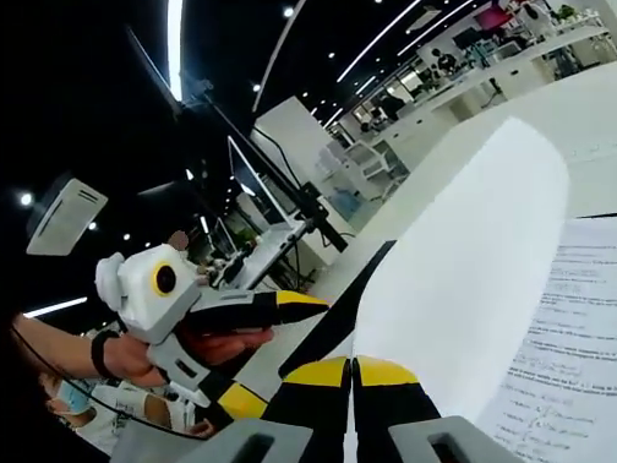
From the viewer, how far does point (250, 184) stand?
62.8cm

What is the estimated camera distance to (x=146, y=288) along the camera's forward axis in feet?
0.548

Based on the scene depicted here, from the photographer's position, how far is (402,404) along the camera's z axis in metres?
0.062

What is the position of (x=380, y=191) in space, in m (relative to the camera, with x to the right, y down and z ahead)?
(0.989, -0.565, 3.485)

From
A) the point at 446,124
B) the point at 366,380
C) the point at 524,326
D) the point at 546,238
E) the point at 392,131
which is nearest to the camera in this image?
the point at 366,380

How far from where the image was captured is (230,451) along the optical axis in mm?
44

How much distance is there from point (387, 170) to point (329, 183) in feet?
4.742

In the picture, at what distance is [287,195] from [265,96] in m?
4.466

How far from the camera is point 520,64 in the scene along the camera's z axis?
1.170m

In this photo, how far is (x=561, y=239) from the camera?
0.157 metres

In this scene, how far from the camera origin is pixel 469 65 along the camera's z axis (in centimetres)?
384.3

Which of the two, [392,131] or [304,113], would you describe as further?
[304,113]

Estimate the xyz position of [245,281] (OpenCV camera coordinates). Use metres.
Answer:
(-0.145, 0.110, 0.567)

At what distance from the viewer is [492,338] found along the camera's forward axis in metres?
0.146

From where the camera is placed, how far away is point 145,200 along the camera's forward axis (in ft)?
4.565

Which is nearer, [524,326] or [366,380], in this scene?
[366,380]

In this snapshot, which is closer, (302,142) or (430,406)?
(430,406)

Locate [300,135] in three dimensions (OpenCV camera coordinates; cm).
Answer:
(-18.5, -177.6, 456.2)

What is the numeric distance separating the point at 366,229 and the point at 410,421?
2.024 feet

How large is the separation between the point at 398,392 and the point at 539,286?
0.595 feet

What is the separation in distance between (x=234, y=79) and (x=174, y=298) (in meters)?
4.041

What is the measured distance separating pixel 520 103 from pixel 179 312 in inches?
37.21

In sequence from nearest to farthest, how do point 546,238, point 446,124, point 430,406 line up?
point 430,406 < point 546,238 < point 446,124
